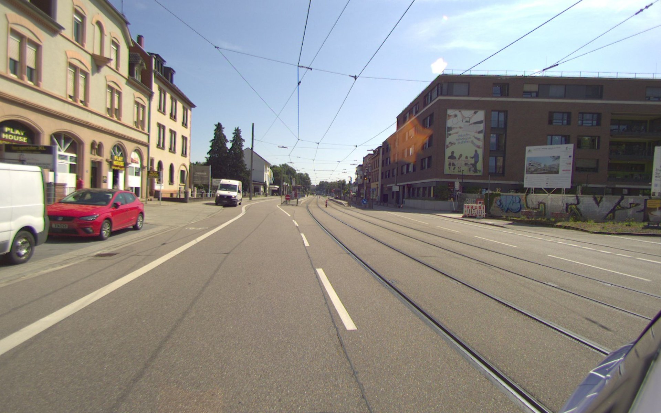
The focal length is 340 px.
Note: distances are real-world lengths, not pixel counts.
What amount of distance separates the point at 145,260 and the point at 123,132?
2279 cm

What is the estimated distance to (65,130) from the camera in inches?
768

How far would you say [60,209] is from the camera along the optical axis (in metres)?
9.51

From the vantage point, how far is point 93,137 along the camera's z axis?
22015 millimetres

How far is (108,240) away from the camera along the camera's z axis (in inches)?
390

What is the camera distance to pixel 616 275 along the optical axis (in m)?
7.13

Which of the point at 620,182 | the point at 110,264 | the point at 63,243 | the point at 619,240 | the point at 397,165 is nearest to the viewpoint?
the point at 110,264

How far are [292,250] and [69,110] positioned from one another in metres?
18.8

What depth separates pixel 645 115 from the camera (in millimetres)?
46469

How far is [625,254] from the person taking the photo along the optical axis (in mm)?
10687

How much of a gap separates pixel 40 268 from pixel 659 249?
60.4 feet

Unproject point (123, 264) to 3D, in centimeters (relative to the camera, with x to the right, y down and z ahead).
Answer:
(-404, 119, 681)

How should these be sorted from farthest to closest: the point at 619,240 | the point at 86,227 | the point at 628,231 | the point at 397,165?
1. the point at 397,165
2. the point at 628,231
3. the point at 619,240
4. the point at 86,227

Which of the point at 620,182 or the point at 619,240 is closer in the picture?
the point at 619,240

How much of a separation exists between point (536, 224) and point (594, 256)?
1348 cm

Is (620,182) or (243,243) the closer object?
(243,243)

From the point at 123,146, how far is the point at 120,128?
52.1 inches

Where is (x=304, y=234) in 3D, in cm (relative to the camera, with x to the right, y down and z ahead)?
(-75, 108, 1202)

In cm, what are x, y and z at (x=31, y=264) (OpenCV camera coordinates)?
(-568, 115, 658)

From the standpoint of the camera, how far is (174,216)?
17.8 m

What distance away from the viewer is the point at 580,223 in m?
19.7

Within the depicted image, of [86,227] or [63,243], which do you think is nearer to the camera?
[63,243]

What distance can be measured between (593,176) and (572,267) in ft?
153
